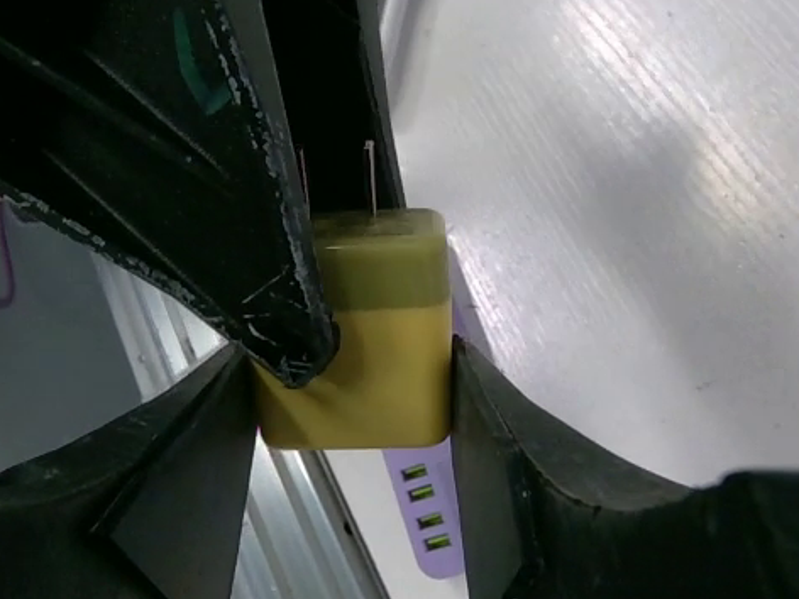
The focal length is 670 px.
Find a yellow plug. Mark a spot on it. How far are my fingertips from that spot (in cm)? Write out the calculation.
Where the fingertips would meet: at (353, 353), depth ≈ 14.9 cm
Yellow plug: at (361, 334), depth ≈ 12.4 cm
Forward = object depth - fingertip depth = 12.4 - 14.9 = -2.5 cm
Right of the fingertips ≈ 0.2 cm
Down from the fingertips ≈ -0.7 cm
Total distance = √(forward² + right² + down²) = √((-2.5)² + 0.2² + (-0.7)²) = 2.6 cm
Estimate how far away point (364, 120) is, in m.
0.142
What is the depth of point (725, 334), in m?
0.274
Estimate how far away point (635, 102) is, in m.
0.301
